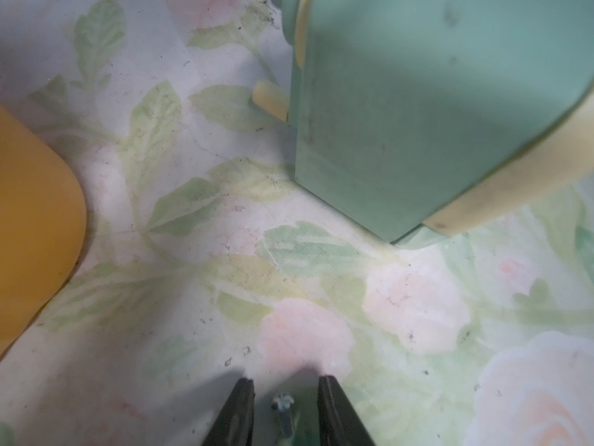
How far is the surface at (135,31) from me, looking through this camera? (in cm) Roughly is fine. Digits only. 14
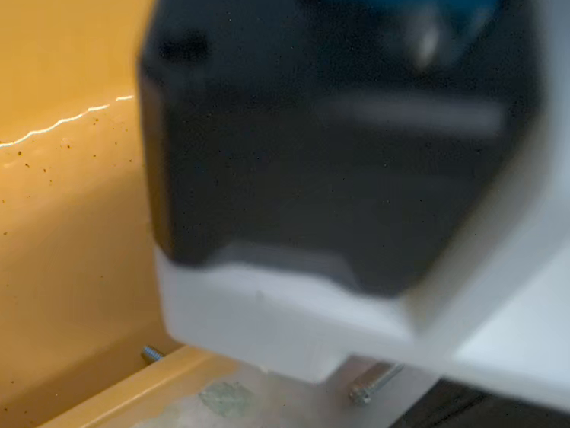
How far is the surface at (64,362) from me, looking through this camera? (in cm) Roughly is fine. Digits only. 17
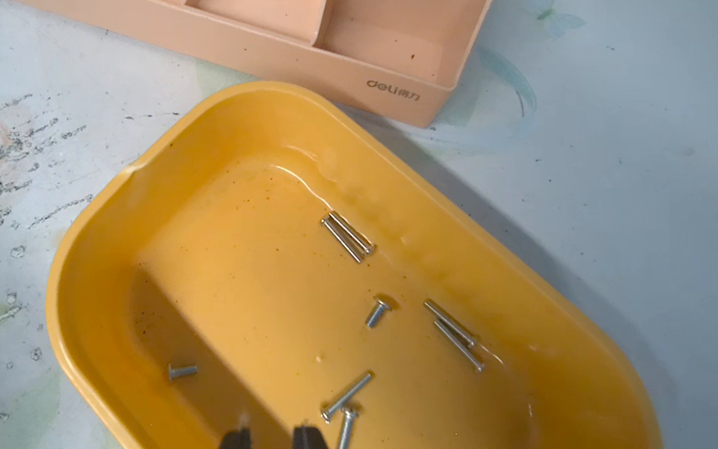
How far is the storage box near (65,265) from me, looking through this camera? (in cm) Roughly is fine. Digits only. 17
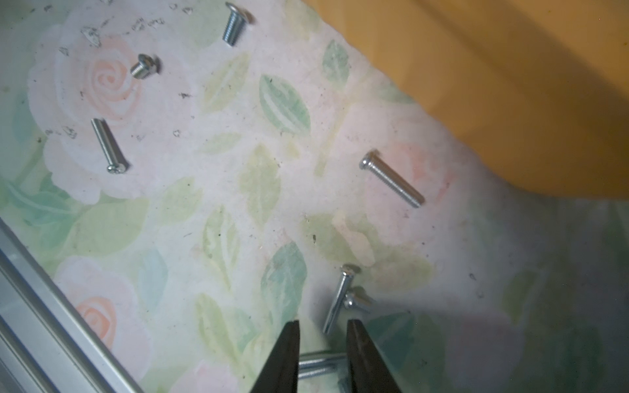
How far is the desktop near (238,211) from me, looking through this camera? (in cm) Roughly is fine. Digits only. 12
